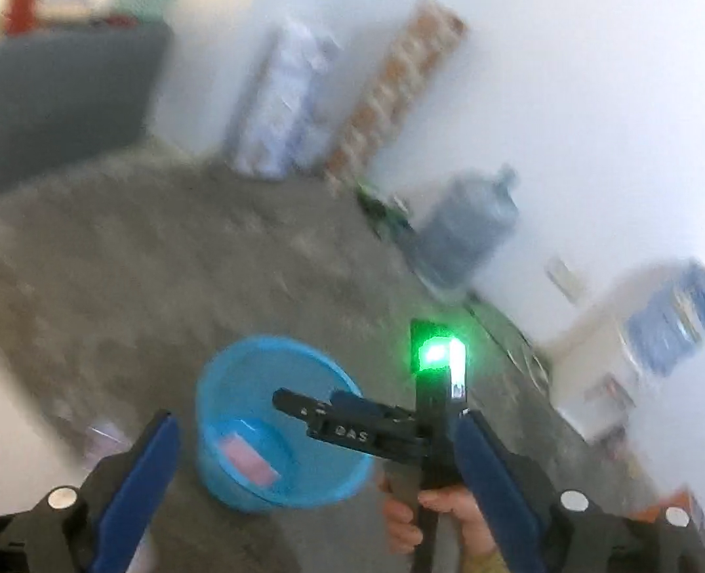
(1) Along the viewing direction, how far away is point x=202, y=161, in meters? Round it.
Solution: 1.3
(2) camera to point x=634, y=314 longer than camera to point x=102, y=14? Answer yes or no.
Solution: Yes
(3) Out of point x=324, y=50 and point x=562, y=390, which one is the farther away?
Solution: point x=562, y=390
